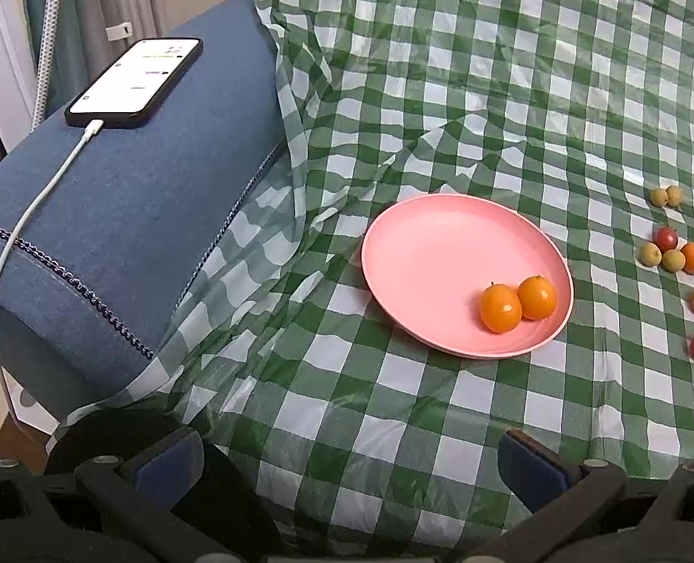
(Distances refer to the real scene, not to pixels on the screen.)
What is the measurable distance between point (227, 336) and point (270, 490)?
12.1 cm

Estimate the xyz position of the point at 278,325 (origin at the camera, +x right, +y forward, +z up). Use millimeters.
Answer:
(-55, 360, -35)

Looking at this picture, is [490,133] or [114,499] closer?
[114,499]

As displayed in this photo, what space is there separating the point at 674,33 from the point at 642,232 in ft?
1.217

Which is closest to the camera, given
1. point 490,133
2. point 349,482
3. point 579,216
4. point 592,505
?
point 592,505

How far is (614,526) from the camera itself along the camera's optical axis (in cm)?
7.3

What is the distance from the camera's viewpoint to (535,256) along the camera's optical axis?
419 mm

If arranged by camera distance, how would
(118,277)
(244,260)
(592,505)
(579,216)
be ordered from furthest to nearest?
(579,216) → (244,260) → (118,277) → (592,505)

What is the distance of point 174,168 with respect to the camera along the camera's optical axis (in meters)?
0.318

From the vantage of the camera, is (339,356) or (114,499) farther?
(339,356)

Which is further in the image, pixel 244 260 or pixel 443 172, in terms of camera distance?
pixel 443 172

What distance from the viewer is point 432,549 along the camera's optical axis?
10.51 inches

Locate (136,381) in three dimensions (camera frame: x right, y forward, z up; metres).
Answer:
(-0.142, 0.276, -0.065)

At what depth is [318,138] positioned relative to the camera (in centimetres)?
54.1

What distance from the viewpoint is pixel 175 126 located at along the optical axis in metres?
0.330

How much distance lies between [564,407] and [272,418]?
23.1 cm

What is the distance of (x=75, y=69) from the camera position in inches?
26.38

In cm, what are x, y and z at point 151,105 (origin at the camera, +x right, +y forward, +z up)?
(-15.1, 31.2, 14.0)

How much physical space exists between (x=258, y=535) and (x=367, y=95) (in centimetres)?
53.8

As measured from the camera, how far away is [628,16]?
1.662ft

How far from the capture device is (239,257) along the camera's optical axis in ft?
1.273

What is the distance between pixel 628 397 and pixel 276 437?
29.4 centimetres

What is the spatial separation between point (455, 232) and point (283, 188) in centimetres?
18.0
